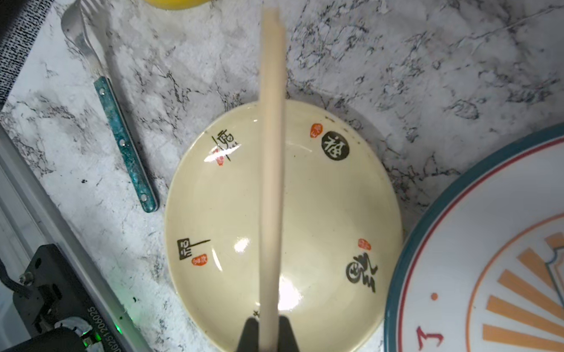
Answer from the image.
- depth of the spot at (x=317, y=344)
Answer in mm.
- 163 millimeters
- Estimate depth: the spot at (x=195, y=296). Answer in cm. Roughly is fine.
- 19 centimeters
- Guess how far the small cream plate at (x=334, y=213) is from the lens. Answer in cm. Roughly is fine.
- 17 centimeters
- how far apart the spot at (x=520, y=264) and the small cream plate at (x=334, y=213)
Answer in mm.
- 89 millimeters
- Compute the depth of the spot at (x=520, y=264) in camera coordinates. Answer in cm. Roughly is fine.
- 14 centimeters
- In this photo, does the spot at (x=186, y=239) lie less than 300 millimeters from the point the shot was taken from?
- Yep
